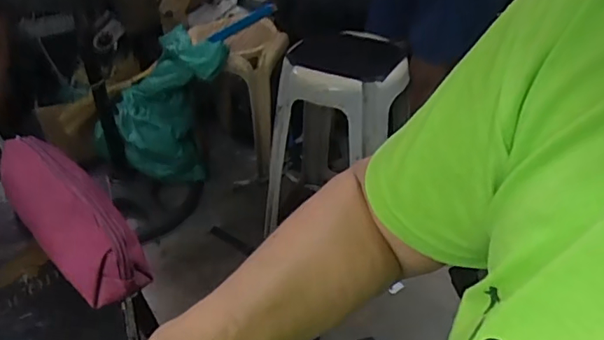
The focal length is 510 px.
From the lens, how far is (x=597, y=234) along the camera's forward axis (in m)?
0.18

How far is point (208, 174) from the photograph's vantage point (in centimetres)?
165.0

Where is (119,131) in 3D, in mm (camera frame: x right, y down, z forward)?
(-601, -128, 1657)

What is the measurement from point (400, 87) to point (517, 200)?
0.93 meters

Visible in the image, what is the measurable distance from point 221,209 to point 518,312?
4.538 feet

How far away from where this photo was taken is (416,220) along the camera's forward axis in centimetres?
31.3

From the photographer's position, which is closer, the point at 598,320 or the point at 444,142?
the point at 598,320

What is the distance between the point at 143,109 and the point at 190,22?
0.59 meters

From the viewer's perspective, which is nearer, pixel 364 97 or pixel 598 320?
pixel 598 320

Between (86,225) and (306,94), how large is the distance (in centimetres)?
77.0

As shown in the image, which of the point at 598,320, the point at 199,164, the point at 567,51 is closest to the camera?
the point at 598,320

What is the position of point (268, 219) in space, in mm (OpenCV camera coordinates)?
(-89, 129, 1330)

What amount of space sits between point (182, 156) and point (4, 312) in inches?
48.69

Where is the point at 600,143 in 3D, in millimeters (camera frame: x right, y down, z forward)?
(107, -9, 192)

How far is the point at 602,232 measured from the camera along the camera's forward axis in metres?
0.18

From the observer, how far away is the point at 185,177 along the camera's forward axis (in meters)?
1.71

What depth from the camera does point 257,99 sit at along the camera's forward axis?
1.52 metres

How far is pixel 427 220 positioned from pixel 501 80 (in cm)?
10.1

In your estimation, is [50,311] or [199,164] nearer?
[50,311]

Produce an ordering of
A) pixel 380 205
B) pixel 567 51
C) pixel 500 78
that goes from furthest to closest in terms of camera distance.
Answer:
1. pixel 380 205
2. pixel 500 78
3. pixel 567 51

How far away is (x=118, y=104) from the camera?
164.5 centimetres

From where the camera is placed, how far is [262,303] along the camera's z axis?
0.925 feet

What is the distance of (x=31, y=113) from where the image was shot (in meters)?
1.77
